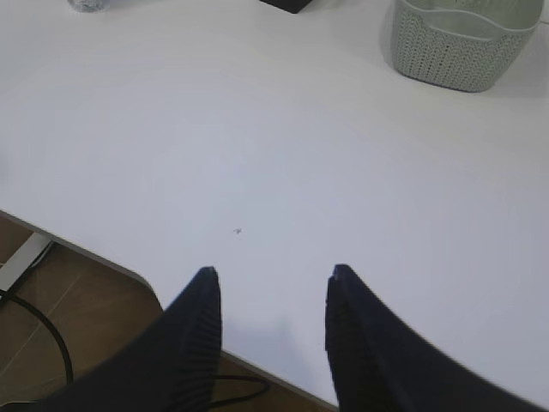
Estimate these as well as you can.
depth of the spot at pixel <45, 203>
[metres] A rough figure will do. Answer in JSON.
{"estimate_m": 0.40}
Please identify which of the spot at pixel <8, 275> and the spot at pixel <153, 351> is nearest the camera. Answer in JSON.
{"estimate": "spot at pixel <153, 351>"}
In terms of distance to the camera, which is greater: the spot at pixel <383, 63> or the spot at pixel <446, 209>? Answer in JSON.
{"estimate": "spot at pixel <383, 63>"}
